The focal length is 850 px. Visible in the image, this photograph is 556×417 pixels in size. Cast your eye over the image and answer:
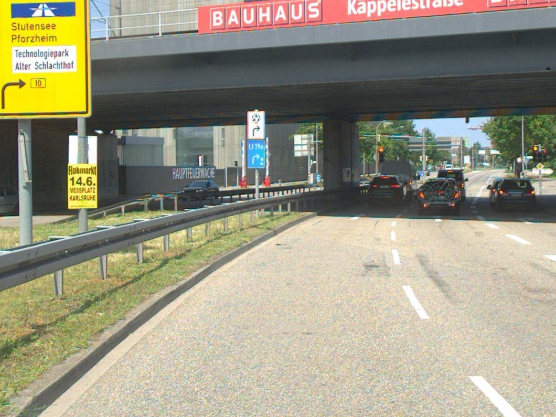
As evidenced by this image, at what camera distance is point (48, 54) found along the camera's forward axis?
1448cm

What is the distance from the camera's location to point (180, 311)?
10.3 meters

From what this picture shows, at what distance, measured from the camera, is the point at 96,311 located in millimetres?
9145

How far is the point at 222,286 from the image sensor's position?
12.5 metres

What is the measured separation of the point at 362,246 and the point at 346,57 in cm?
1428

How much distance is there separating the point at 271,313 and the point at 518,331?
9.32ft

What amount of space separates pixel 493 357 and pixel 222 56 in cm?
2802

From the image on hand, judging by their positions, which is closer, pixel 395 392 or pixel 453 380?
pixel 395 392

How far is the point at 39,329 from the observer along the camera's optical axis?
7979 millimetres

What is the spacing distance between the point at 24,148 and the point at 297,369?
161 feet

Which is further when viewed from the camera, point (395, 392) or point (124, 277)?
point (124, 277)

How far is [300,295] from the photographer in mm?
11815

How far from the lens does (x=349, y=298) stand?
457 inches

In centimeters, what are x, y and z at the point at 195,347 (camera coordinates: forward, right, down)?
(812, -79, 126)

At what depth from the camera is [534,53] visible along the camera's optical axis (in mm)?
30158

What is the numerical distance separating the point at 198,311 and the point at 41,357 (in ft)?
11.5

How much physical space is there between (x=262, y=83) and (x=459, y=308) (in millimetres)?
24092

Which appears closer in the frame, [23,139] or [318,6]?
[318,6]

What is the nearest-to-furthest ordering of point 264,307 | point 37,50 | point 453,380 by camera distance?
point 453,380 → point 264,307 → point 37,50

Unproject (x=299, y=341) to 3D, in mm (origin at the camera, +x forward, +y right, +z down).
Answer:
(8482, 213, 1263)

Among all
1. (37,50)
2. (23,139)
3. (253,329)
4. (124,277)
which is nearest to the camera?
(253,329)

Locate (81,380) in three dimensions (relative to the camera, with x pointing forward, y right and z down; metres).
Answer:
(6.54, -1.52, 1.26)

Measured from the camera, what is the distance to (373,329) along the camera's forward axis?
9360mm
